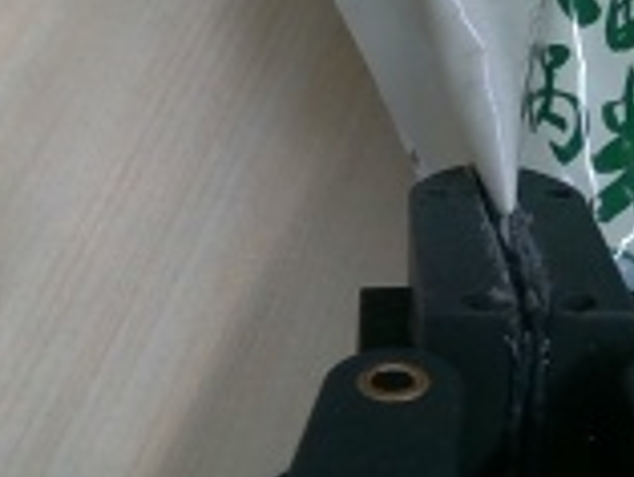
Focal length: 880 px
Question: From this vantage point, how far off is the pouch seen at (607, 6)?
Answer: about 11.2 cm

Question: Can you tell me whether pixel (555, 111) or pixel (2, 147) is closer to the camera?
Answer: pixel (555, 111)

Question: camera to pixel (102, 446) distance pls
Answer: about 13.8 cm

